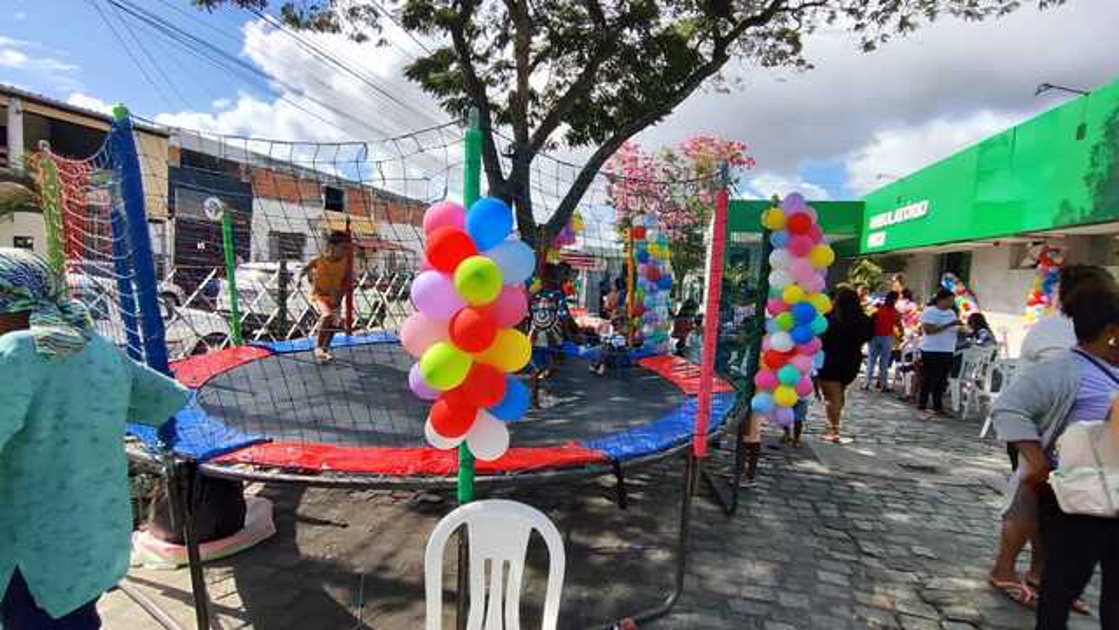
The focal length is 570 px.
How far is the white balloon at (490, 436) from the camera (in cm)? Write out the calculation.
Endpoints: (487, 411), (487, 462)
Physical span ≈ 17.3 cm
Span in pixels = 462 − 411 = 51 px
Distance = focal length × physical span / span in pixels = 570 × 17.3 / 51 = 193.4 cm
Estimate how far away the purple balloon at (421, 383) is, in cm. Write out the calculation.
Endpoints: (411, 366), (435, 399)
Physical span ≈ 13.9 cm
Span in pixels = √((435 − 411)² + (399 − 366)²) = 41 px
Distance = focal length × physical span / span in pixels = 570 × 13.9 / 41 = 193.2 cm
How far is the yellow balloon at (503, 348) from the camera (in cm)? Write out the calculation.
Endpoints: (474, 356), (531, 356)
Physical span ≈ 18.7 cm
Span in pixels = 531 − 474 = 57 px
Distance = focal length × physical span / span in pixels = 570 × 18.7 / 57 = 187.0 cm
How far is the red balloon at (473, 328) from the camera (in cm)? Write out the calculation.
Endpoints: (448, 330), (497, 330)
Physical span ≈ 15.3 cm
Span in pixels = 497 − 448 = 49 px
Distance = focal length × physical span / span in pixels = 570 × 15.3 / 49 = 178.0 cm
